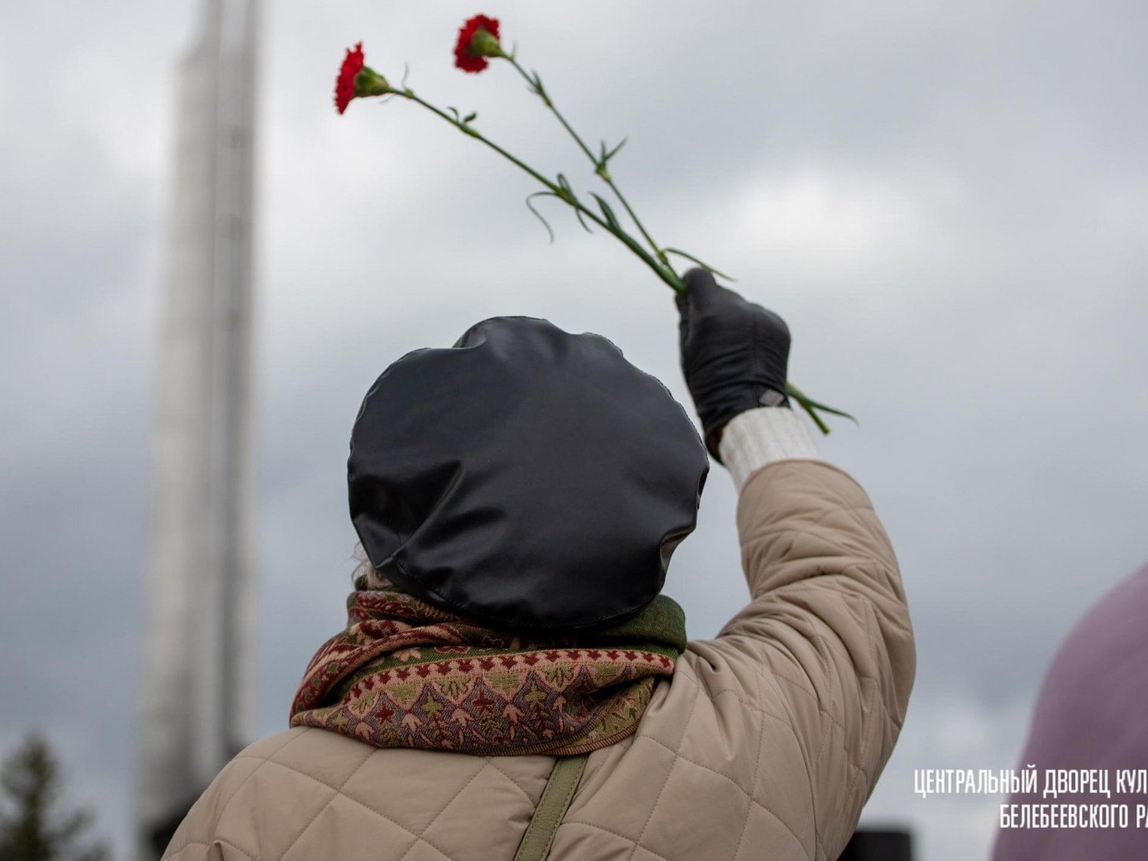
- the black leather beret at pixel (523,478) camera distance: 1.17 metres
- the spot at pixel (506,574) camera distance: 1.16 metres
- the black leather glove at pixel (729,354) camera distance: 1.55 metres
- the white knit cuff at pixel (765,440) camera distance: 1.46 metres
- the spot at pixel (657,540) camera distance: 1.18 metres
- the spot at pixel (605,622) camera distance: 1.18 metres
